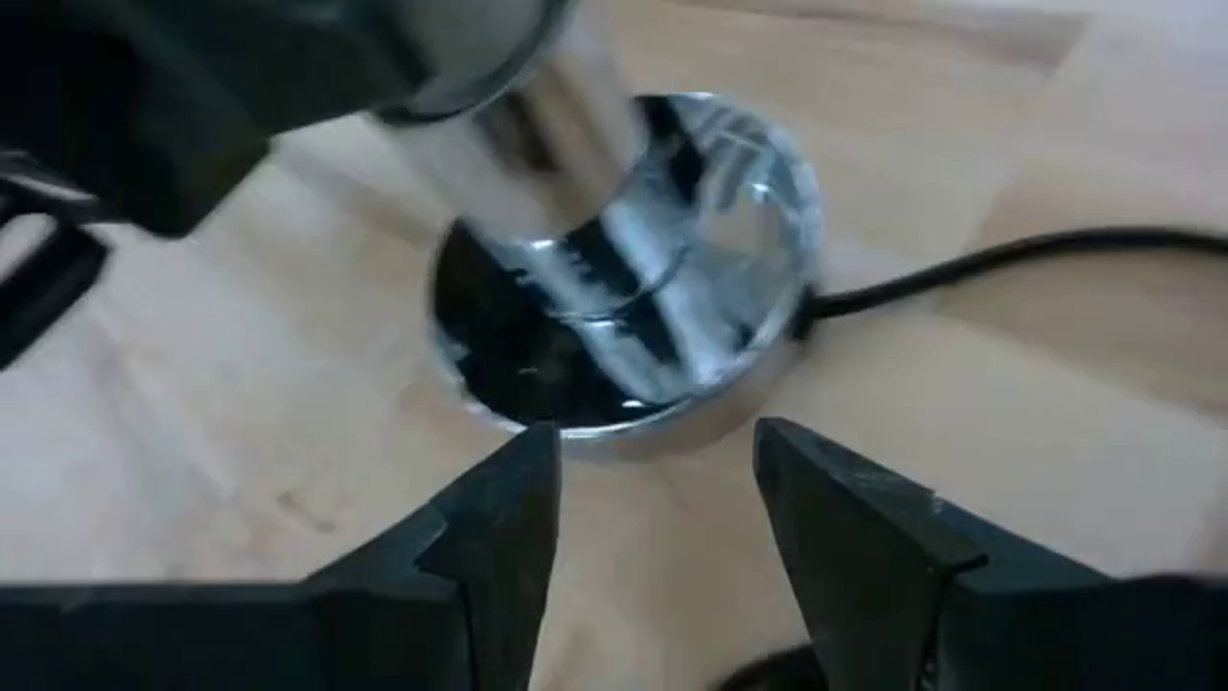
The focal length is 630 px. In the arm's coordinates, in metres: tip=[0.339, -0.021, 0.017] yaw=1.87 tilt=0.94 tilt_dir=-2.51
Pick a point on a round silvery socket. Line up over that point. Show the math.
Round silvery socket: at (684, 348)
Spot straight below the gripper: (721, 493)
Gap right in the picture ≈ -0.002 m
Gap up in the picture ≈ 0.028 m
Picture right, in the arm's axes = (cos(yaw), sin(yaw)) = (cos(1.87), sin(1.87)) = (-0.295, 0.956)
Picture up, in the arm's axes = (-sin(yaw), cos(yaw)) = (-0.956, -0.295)
Move = gap right * picture right + gap up * picture up = -0.002 * (-0.295, 0.956) + 0.028 * (-0.956, -0.295) = (-0.026, -0.010) m
Goal = tip + move = (0.339, -0.021) + (-0.026, -0.010) = (0.313, -0.031) m
Length of the move = sqrt((-0.026)^2 + (-0.010)^2) = 0.028 m
Lined up already (within 0.02 m)? 0.028 >= 0.02, so no
